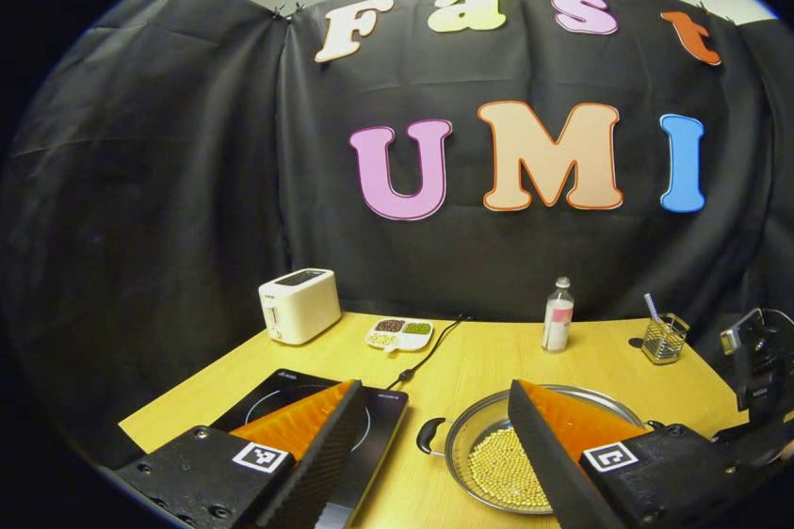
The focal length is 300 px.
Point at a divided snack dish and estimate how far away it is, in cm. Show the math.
Position in the image: (399, 333)
Opposite edges: (366, 335), (431, 335)
Span in the image = 431 - 366 = 65 px
True span ~ 16.0 cm
Distance from the camera = focal length * true span / span in the image = 300 * 16.0 / 65 = 73.8 cm
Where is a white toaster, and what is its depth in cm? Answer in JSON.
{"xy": [299, 305], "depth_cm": 65.7}
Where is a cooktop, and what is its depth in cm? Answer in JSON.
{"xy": [390, 407], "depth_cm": 40.1}
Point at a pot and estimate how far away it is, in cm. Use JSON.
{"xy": [485, 464], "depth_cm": 29.2}
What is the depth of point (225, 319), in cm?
71.9
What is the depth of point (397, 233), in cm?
84.8
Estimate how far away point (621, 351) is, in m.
0.559
